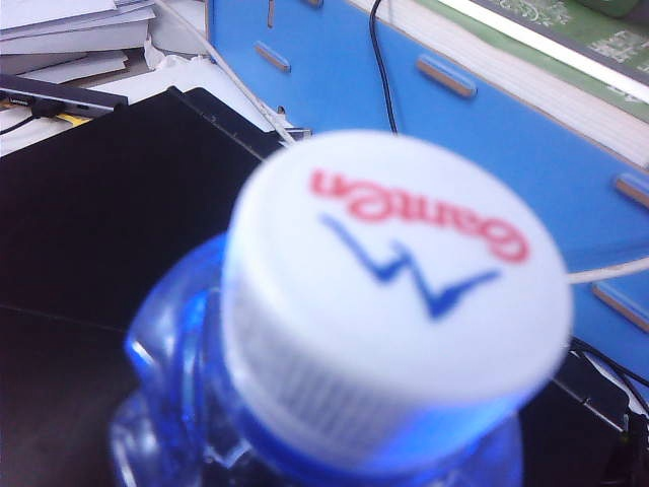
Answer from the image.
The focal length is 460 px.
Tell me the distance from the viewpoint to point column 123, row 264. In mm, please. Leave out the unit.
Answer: 255
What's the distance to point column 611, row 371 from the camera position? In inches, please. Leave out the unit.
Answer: 11.0
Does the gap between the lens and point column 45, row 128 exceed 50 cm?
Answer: No.
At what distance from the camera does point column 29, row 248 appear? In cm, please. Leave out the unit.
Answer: 25.2
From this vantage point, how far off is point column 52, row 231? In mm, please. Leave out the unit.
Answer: 261
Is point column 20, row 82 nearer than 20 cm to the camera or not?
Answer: No.
